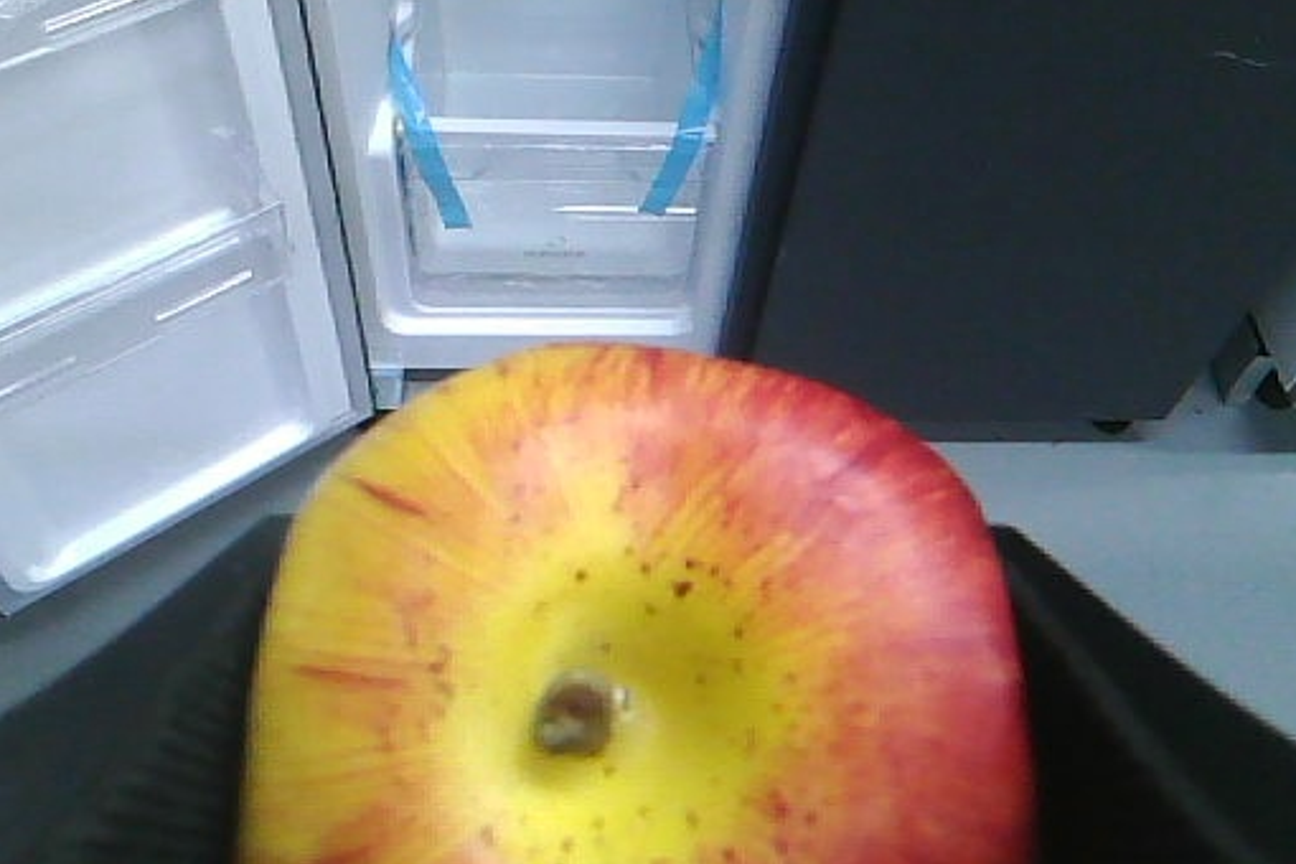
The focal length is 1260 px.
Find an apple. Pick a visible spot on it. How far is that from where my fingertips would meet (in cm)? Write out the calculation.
Where the fingertips would meet: pixel (647, 612), depth ≈ 12.0 cm
Apple: pixel (636, 656), depth ≈ 8.2 cm
Ahead = object depth − fingertip depth = 8.2 − 12.0 = -3.8 cm
Right of the fingertips ≈ -0.1 cm
Down from the fingertips ≈ -0.7 cm
Total distance = √(ahead² + right² + down²) = √((-3.8)² + (-0.1)² + (-0.7)²) = 3.9 cm
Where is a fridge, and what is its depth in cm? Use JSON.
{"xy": [293, 77], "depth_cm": 93.4}
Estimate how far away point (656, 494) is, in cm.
9.9
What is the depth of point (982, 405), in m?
1.342
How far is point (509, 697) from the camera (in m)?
0.081
